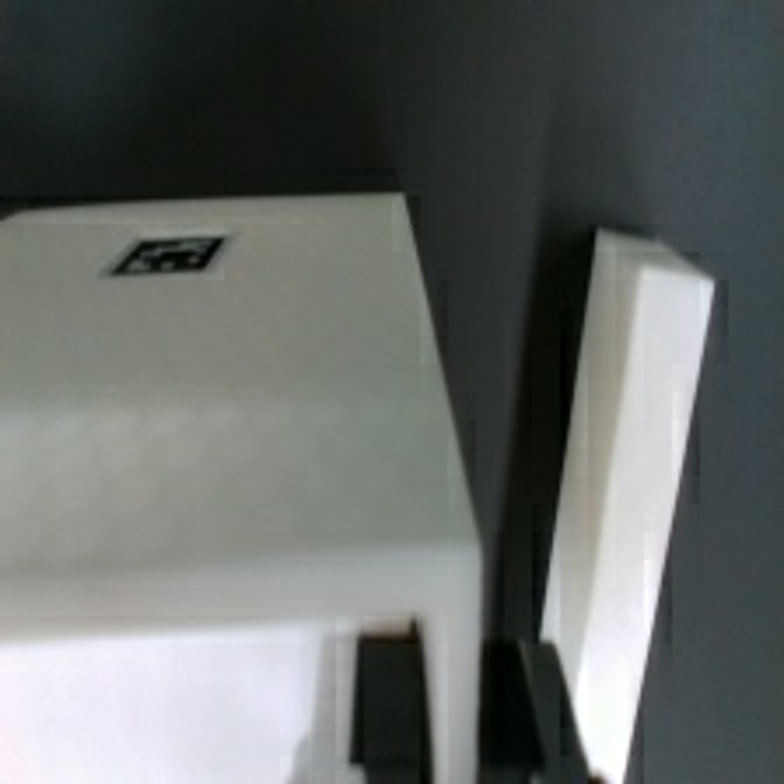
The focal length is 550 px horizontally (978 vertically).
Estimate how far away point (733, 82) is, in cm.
16.7
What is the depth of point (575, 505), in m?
0.178
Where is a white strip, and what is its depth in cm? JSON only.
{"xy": [645, 313], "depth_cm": 14.8}
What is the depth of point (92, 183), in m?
0.163
